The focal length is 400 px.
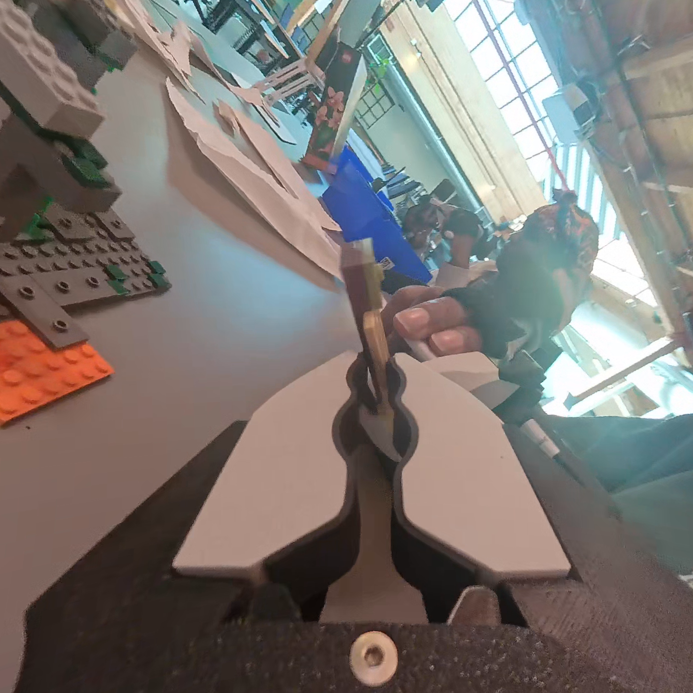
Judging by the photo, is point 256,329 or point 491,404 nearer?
point 491,404

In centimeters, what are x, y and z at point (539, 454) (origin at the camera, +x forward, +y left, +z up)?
(8.1, -4.2, -2.4)

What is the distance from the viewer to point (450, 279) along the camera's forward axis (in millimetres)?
1252

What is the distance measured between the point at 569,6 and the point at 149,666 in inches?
215.61

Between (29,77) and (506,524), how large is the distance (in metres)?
0.157

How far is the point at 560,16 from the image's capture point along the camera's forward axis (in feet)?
13.147

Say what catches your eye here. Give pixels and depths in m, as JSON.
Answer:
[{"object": "orange plate", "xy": [10, 373], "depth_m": 0.143}, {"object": "grey table", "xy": [225, 332], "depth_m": 0.270}, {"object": "grey brick build", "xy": [36, 143], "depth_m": 0.123}]

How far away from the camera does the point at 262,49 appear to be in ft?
16.016

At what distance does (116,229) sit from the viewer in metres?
0.238

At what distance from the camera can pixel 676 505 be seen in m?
0.281

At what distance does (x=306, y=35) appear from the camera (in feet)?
17.004

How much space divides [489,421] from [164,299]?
20.8 cm

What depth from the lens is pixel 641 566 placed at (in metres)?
0.057

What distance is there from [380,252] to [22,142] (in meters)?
0.828

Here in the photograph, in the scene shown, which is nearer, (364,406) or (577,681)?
(577,681)

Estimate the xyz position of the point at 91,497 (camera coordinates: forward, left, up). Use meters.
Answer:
(0.140, 0.087, -0.053)

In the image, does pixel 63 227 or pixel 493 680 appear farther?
pixel 63 227

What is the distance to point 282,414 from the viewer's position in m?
0.096
